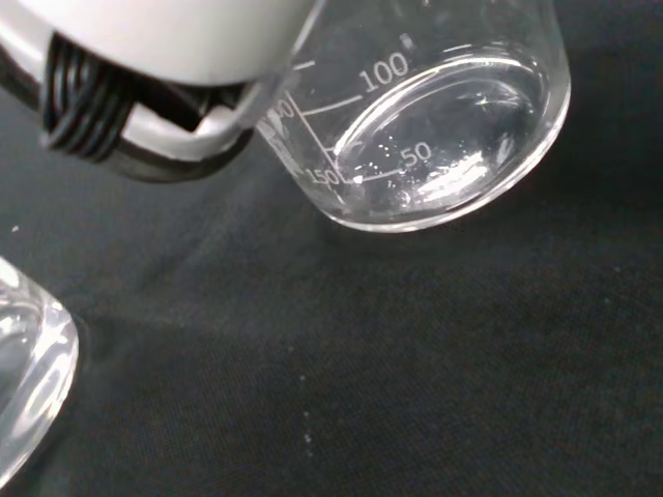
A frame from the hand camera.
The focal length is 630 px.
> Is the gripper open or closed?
Can't tell from this view
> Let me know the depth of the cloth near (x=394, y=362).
approximately 0.113 meters
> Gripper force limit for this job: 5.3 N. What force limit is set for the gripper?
5.3 N
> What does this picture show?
A clear beaker with white markings stands on a black cloth, with part of another clear container at the left edge and a white and black piece of equipment at the top left.
